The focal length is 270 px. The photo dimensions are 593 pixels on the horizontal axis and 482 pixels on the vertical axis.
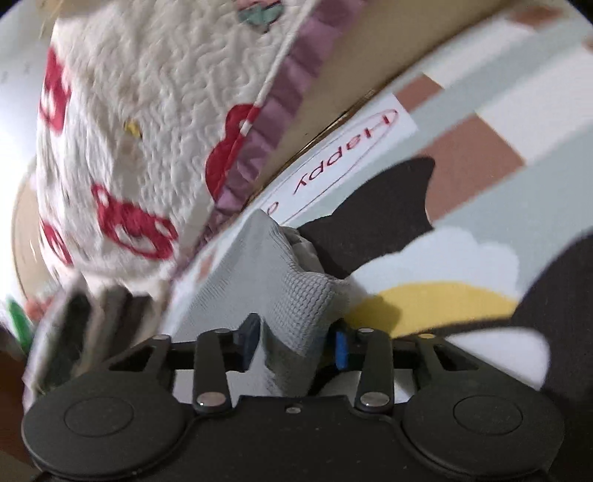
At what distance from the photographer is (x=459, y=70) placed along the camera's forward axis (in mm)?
170

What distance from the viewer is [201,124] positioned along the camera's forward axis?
0.373m

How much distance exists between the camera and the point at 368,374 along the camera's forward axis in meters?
0.069

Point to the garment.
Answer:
(267, 274)

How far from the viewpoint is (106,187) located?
0.480 metres

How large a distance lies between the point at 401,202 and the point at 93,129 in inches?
20.98

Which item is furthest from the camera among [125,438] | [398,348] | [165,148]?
[165,148]

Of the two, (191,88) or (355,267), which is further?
(191,88)

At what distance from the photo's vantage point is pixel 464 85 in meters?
0.157

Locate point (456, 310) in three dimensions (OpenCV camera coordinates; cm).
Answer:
(6.8, 2.0, 9.9)

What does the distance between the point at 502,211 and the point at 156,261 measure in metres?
0.718

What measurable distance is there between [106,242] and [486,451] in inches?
31.97

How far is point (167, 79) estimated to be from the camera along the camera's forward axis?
31.2 cm

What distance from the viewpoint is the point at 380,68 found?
0.279 meters

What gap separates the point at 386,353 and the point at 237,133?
1.282ft

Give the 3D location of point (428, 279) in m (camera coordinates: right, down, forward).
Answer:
(0.064, 0.008, 0.119)

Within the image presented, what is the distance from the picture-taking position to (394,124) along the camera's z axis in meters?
0.215

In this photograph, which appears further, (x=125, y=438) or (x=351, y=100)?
(x=351, y=100)
